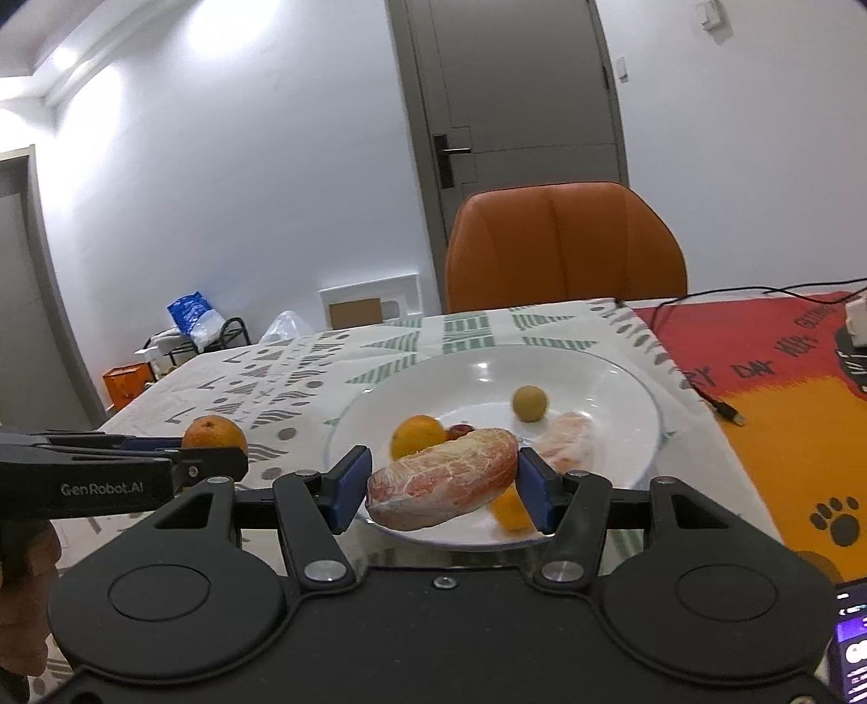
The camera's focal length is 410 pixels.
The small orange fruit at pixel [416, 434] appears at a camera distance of 23.8 cm.
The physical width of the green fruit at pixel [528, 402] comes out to 2.5 cm.
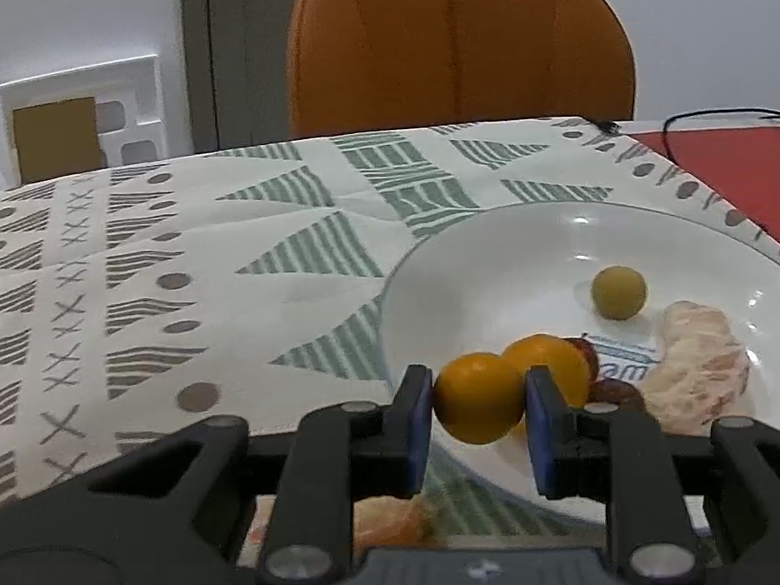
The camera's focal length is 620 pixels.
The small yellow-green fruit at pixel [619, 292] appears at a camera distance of 29.3 cm.
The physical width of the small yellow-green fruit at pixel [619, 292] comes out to 2.8 cm.
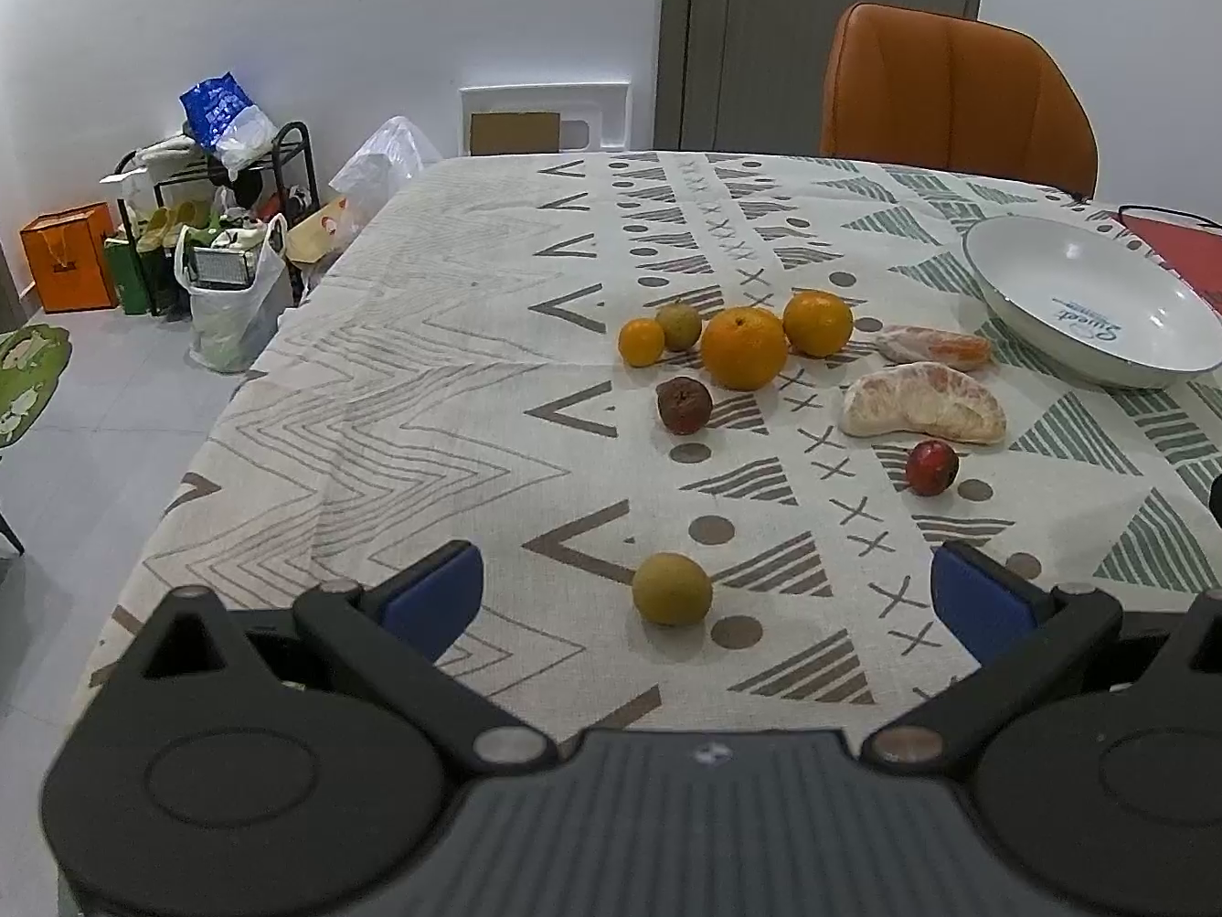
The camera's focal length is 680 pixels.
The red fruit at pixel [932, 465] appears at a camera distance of 28.3 cm.
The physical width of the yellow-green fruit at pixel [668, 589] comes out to 2.7 cm.
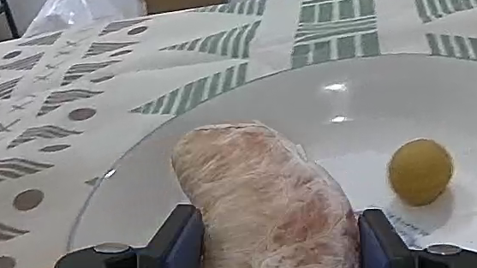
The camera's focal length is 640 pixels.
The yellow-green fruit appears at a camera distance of 25.2 cm.
